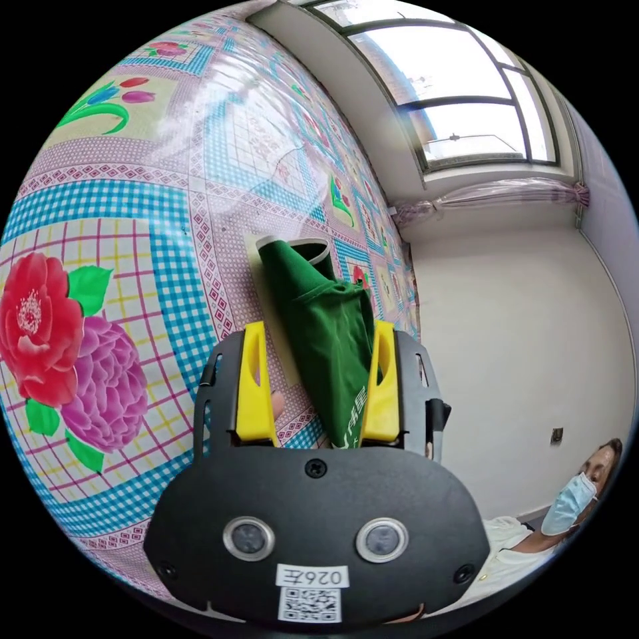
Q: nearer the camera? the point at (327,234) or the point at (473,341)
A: That would be the point at (327,234).
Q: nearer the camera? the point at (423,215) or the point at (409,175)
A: That would be the point at (409,175).
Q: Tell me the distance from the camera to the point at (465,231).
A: The depth is 149 cm.
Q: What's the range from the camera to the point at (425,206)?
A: I'd estimate 142 cm.
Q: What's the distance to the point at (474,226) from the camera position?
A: Looks like 140 cm.
